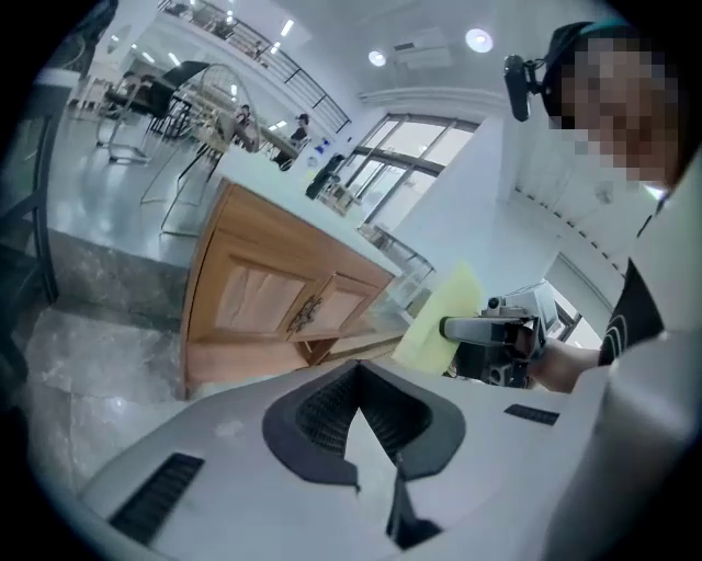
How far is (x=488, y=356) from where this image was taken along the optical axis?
0.522ft

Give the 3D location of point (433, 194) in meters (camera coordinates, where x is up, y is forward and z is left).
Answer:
(1.600, 2.690, -1.463)

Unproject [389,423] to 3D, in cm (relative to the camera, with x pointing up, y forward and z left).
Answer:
(-7.9, 7.4, -2.0)

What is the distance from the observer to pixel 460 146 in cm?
279.2

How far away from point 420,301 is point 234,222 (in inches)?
100.82

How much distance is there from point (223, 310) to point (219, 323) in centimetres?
4.2

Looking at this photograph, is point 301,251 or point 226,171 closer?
point 226,171

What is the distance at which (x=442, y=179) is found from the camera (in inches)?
103.73

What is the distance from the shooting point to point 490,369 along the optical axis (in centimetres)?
15.8

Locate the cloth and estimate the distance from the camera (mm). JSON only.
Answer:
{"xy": [429, 339], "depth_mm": 159}

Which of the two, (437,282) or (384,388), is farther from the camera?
(437,282)

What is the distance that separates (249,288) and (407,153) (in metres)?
4.887

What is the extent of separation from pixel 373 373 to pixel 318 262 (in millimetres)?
297

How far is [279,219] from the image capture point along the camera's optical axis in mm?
244

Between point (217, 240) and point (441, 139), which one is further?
point (441, 139)

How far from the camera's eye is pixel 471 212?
2.263 metres

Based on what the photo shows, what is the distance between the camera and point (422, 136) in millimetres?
3407

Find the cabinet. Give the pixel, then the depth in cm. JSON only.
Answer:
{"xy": [275, 301], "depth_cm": 36.4}

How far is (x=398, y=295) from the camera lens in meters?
2.476
